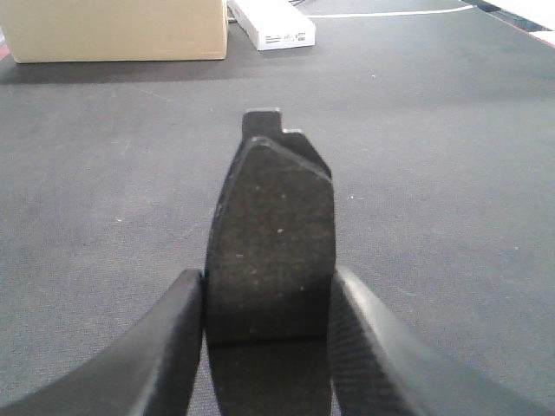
What is the true 3D distance from pixel (91, 213) to pixel (519, 193)? No need to be exact. Answer: 51 centimetres
What is the distance between the camera and pixel (150, 117)? No need to be exact. Answer: 72 centimetres
Give me the depth of pixel (329, 373). No need to be exact. Answer: 12 centimetres
Estimate the camera's range to pixel (456, 240). No need to be exact. Answer: 46 centimetres
